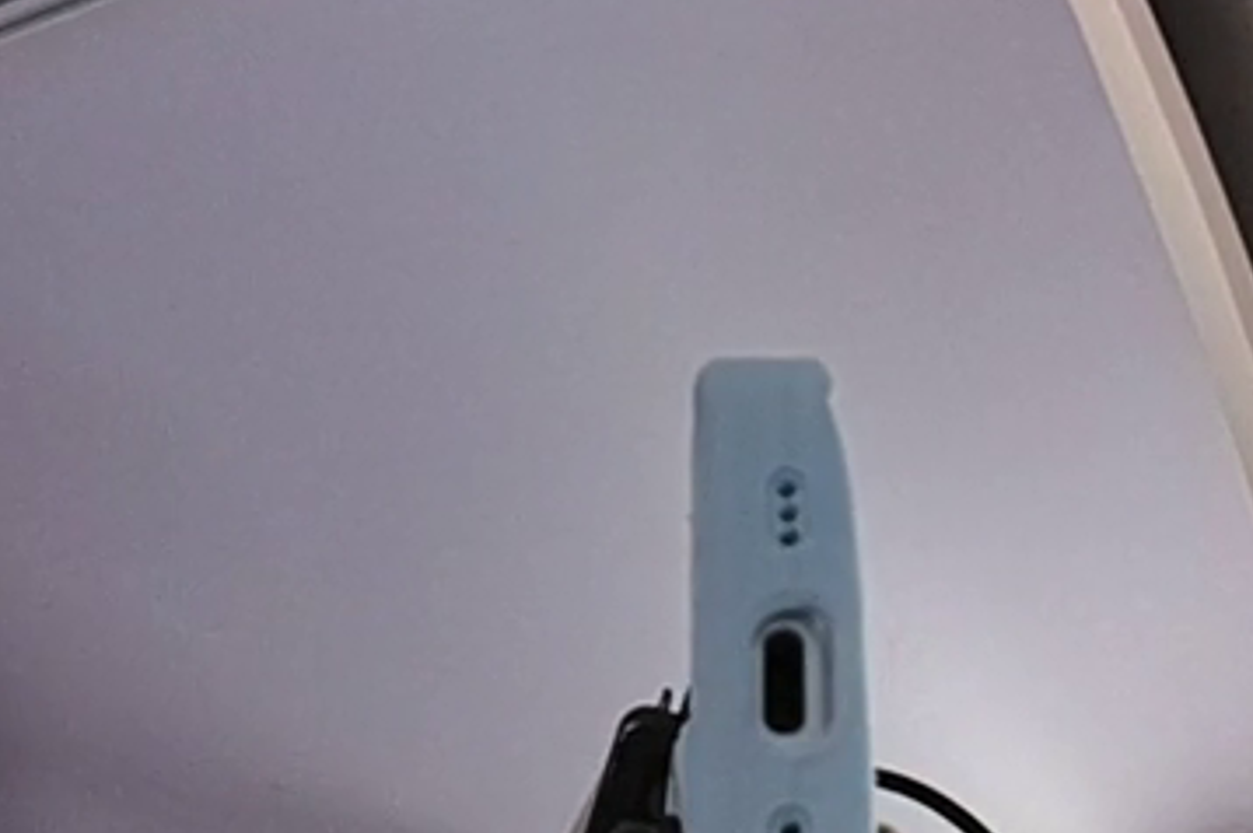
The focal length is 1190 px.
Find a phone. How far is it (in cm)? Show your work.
Position in the image: (775, 750)
Edges: (681, 742), (870, 745)
Span in the image = √((870 − 681)² + (745 − 742)²) = 189 px
Physical span ≈ 1.3 cm
Distance from the camera = focal length × physical span ÷ span in the image = 1190 × 1.3 ÷ 189 = 8.2 cm
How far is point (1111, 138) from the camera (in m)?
0.89
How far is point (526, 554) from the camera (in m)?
0.73
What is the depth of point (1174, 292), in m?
0.88
